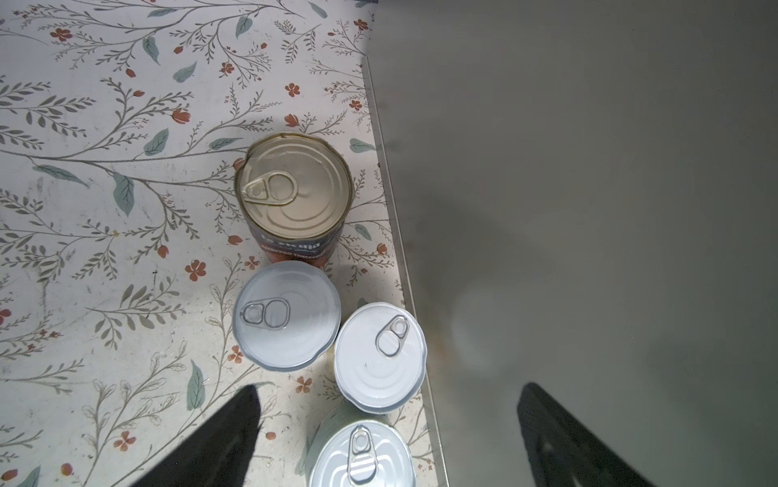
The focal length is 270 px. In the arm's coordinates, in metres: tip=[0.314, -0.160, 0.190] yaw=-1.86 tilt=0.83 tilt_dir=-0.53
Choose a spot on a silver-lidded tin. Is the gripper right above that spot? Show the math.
Silver-lidded tin: at (287, 305)
Where the gripper would land: (345, 372)
Offset right in the image ≈ -0.044 m
Offset up in the image ≈ 0.044 m
Image right, in the arm's axes = (cos(yaw), sin(yaw)) = (cos(-1.86), sin(-1.86)) = (-0.285, -0.958)
Image up, in the arm's axes = (-sin(yaw), cos(yaw)) = (0.958, -0.285)
Move = offset right × image right + offset up × image up = -0.044 × (-0.285, -0.958) + 0.044 × (0.958, -0.285) = (0.055, 0.030) m
Goal = tip + move = (0.314, -0.160) + (0.055, 0.030) = (0.369, -0.130) m
Distance to move = √(0.055² + 0.030²) = 0.063 m
Lined up (within 0.02 m)? 0.063 ≥ 0.02, so no
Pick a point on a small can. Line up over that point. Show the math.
Small can: at (293, 179)
Where the gripper would land: (345, 372)
Offset right in the image ≈ -0.046 m
Offset up in the image ≈ 0.115 m
Image right, in the arm's axes = (cos(yaw), sin(yaw)) = (cos(-1.86), sin(-1.86)) = (-0.285, -0.958)
Image up, in the arm's axes = (-sin(yaw), cos(yaw)) = (0.958, -0.285)
Move = offset right × image right + offset up × image up = -0.046 × (-0.285, -0.958) + 0.115 × (0.958, -0.285) = (0.123, 0.011) m
Goal = tip + move = (0.314, -0.160) + (0.123, 0.011) = (0.437, -0.149) m
Distance to move = √(0.123² + 0.011²) = 0.123 m
Lined up already (within 0.02 m)? 0.123 ≥ 0.02, so no
